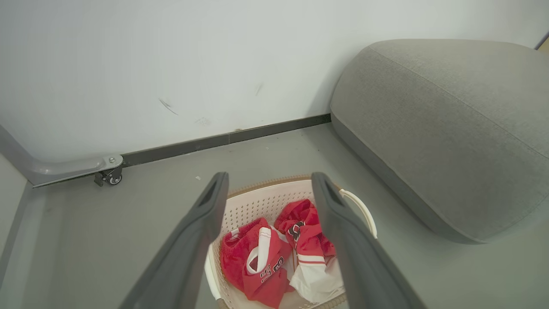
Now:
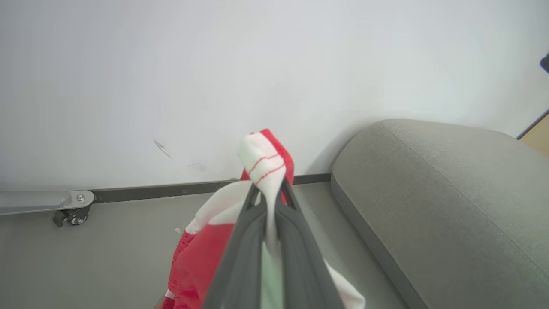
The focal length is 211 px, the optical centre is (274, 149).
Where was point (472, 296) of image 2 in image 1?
[465, 183]
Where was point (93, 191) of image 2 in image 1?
[121, 155]
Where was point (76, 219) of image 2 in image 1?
[113, 179]
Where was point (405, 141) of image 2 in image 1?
[391, 58]
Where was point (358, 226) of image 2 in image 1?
[361, 152]
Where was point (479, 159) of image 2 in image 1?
[468, 61]
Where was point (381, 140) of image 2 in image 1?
[369, 63]
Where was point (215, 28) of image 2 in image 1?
out of view
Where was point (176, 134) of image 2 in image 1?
[176, 91]
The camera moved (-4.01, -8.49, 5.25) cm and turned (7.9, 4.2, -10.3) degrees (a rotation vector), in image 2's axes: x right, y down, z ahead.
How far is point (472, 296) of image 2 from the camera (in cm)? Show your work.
In image 1: (465, 183)
Lens distortion: too large to triangulate
Estimated depth ≈ 37.0 cm
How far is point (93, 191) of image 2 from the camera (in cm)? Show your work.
In image 1: (121, 155)
Lens distortion: too large to triangulate
Estimated depth ≈ 48.4 cm
